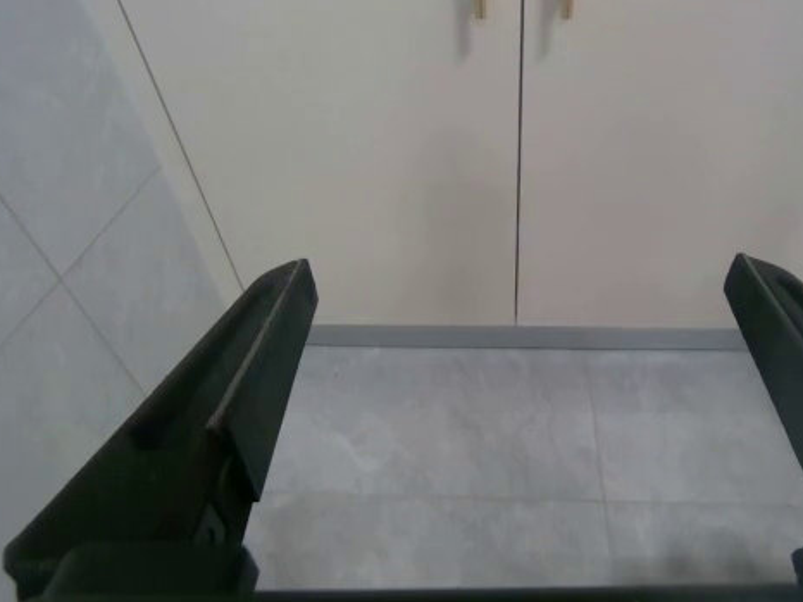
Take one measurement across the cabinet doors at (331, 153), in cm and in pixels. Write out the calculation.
Actual size: about 40.0 cm
Opposite edges: (188, 153), (516, 153)
Size in pixels = 516 - 188 = 328 px
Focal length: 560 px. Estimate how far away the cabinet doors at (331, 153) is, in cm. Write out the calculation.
Depth = focal length * actual size / size in pixels = 560 * 40.0 / 328 = 68.3 cm
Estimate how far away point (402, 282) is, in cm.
83.6
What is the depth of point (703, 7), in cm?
54.0
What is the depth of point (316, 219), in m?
0.76
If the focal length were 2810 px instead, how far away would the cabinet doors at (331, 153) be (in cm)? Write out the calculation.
Depth = focal length * actual size / size in pixels = 2810 * 40.0 / 328 = 342.7 cm
